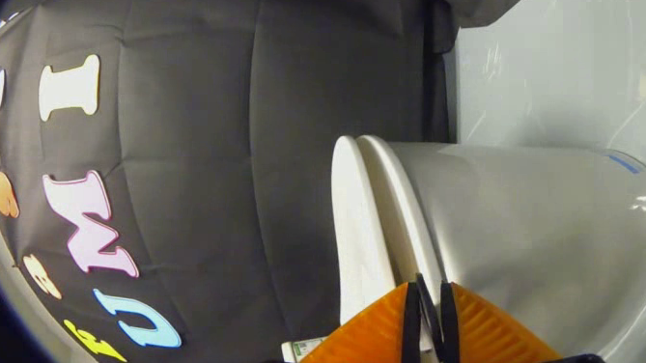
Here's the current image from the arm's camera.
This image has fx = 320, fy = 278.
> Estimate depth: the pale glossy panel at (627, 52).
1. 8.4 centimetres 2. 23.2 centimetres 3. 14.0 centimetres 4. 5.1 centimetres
2.
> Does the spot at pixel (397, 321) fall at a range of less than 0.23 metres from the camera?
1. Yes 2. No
1.
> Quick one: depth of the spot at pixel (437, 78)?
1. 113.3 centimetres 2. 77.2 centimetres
2.
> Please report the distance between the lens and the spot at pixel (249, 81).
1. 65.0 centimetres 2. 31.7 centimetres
1.
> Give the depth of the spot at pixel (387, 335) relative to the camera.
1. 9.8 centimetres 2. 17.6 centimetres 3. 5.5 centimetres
1.
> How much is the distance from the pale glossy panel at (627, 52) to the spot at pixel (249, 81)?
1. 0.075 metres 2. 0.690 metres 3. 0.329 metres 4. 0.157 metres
2.
